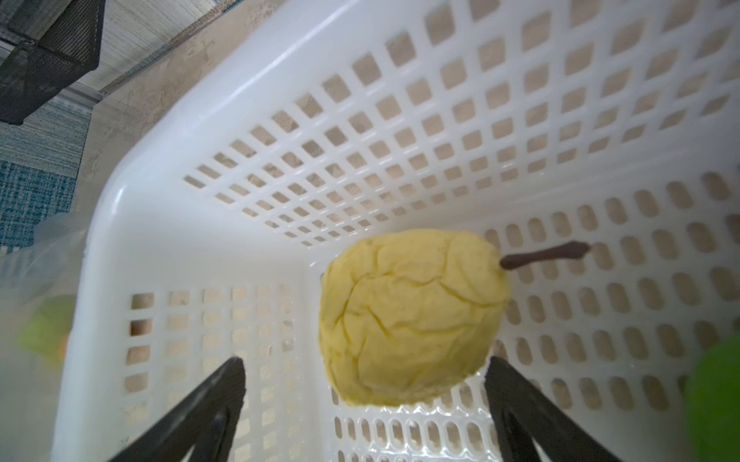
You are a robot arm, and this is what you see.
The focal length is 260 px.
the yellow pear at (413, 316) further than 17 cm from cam no
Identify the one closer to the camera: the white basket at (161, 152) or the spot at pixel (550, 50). The spot at pixel (550, 50) is the nearer one.
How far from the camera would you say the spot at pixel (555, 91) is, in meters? Around 0.081 m.
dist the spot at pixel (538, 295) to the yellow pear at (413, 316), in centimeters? Straight line: 6.9 cm.
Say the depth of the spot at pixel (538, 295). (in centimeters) Its depth is about 11.7 cm.
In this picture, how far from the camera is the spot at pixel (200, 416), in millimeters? I'd say 70 mm.
